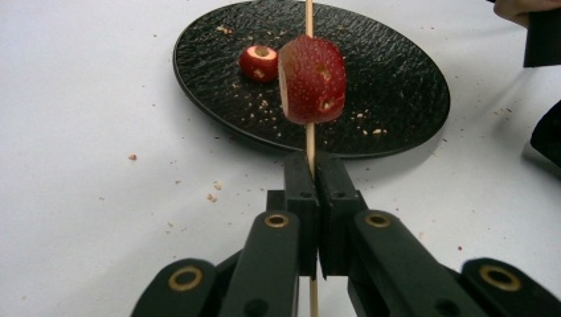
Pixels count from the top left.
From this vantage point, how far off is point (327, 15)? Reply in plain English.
The depth is 0.285 m.

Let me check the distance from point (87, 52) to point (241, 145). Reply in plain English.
About 0.157 m apart.

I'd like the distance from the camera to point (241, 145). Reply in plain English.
Depth: 0.182 m.

